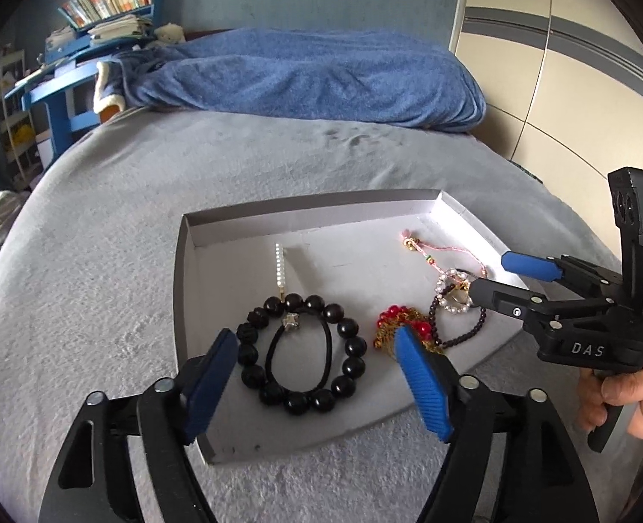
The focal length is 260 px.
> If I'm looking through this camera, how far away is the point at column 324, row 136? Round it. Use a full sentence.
The camera is separated from the point at column 324, row 136 by 0.50 meters.
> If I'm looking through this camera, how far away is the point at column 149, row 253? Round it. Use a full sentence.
The camera is separated from the point at column 149, row 253 by 0.21 meters.
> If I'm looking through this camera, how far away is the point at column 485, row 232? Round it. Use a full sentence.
The camera is separated from the point at column 485, row 232 by 0.25 meters.
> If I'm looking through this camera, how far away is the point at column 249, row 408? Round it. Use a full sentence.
The camera is separated from the point at column 249, row 408 by 0.13 meters.
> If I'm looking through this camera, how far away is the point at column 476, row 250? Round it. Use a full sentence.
The camera is separated from the point at column 476, row 250 by 0.26 meters.
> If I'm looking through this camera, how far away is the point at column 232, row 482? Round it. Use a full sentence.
The camera is separated from the point at column 232, row 482 by 0.10 meters.
